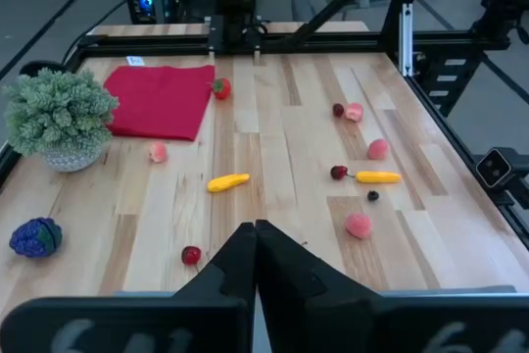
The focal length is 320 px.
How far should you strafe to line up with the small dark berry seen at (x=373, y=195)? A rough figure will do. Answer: Right 0.20 m.
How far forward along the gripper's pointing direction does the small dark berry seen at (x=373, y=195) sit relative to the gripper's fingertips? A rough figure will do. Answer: 0.32 m.
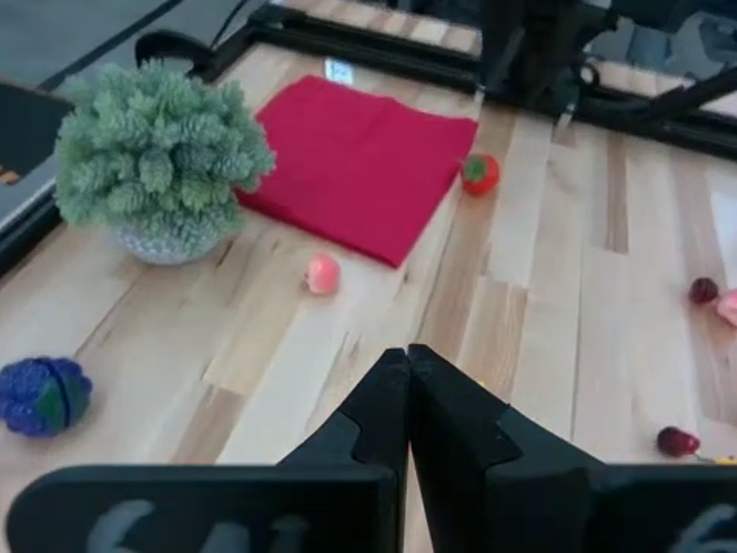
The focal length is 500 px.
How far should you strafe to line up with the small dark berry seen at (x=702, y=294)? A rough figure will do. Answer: Right 0.29 m.
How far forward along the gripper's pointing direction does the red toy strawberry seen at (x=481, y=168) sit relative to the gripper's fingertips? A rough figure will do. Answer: 0.40 m.
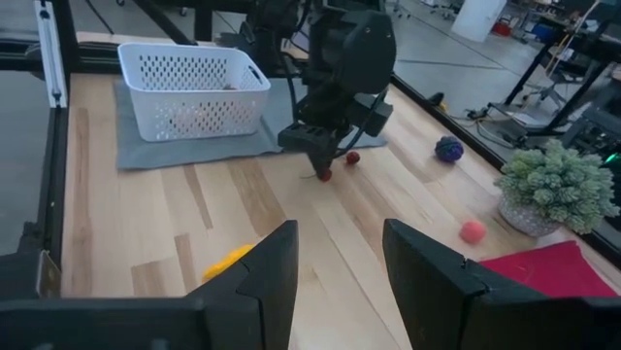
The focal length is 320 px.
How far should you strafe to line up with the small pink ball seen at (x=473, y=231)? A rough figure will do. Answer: Right 0.22 m.
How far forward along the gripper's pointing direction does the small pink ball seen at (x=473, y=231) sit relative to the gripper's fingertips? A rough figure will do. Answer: 0.30 m.
